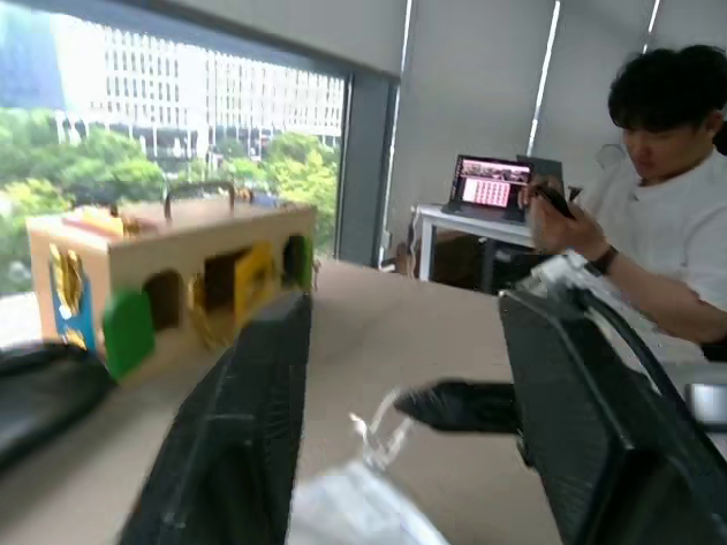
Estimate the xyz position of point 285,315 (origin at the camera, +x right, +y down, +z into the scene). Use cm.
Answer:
(-1.4, 0.8, 8.3)

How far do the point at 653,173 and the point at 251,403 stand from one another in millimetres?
1101

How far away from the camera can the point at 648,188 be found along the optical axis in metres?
0.969

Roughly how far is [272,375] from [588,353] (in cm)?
4.8

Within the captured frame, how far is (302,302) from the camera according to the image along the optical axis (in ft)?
0.306

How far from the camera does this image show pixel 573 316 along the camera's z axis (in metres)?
0.078

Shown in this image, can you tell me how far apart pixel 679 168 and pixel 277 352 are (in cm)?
110.6

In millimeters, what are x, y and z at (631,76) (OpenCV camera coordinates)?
(533, -390, 897)

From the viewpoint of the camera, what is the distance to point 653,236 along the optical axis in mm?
957

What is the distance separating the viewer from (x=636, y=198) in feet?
3.228

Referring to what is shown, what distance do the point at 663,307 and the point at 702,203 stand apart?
241mm

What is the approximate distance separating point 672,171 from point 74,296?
1.068 m

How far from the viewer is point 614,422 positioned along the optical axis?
0.060m

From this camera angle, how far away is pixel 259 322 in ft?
0.263

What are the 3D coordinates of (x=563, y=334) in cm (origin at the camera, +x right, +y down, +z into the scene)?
(3.3, 1.0, 7.4)

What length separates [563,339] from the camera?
0.239 ft

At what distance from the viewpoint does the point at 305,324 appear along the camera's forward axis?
0.096m
